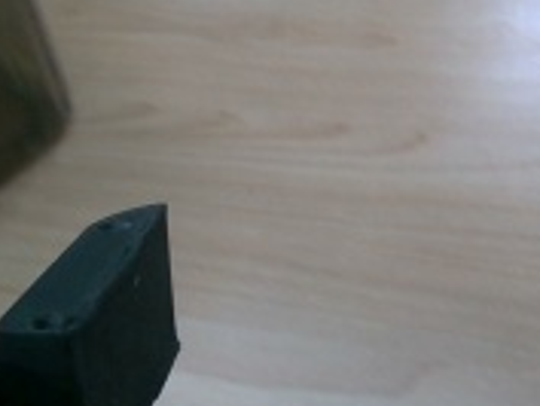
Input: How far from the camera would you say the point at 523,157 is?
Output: About 25 centimetres from the camera.
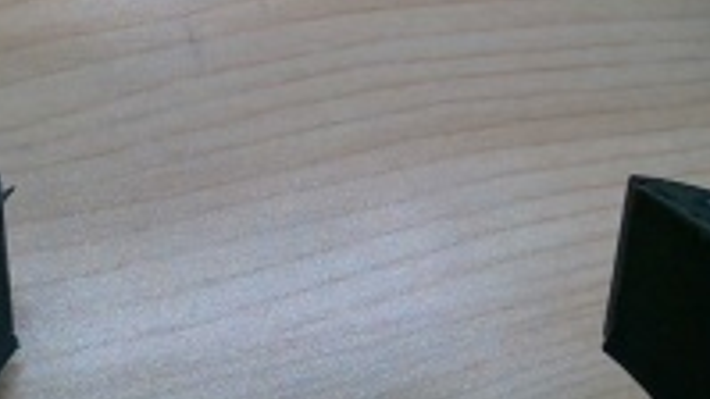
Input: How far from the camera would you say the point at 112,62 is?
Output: About 13 centimetres from the camera.
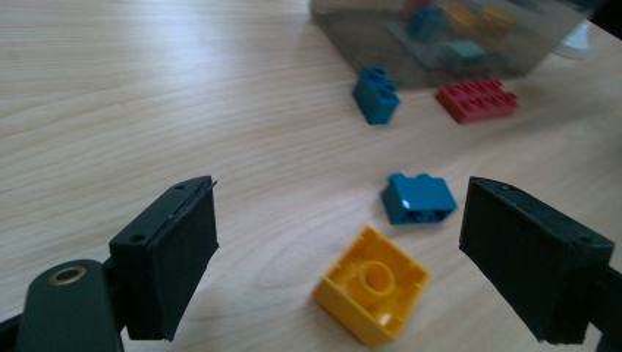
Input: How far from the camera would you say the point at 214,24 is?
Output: About 23 centimetres from the camera.
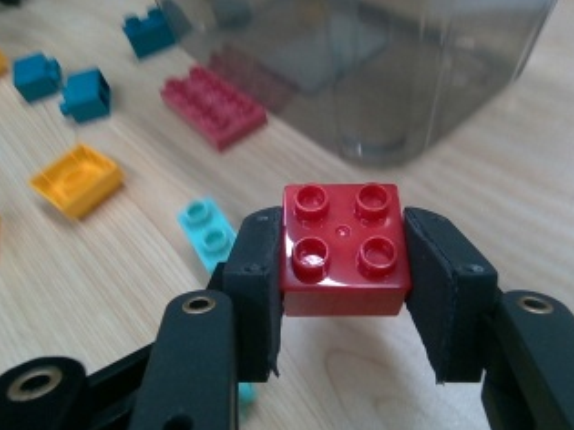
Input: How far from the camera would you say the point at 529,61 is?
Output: About 21 centimetres from the camera.
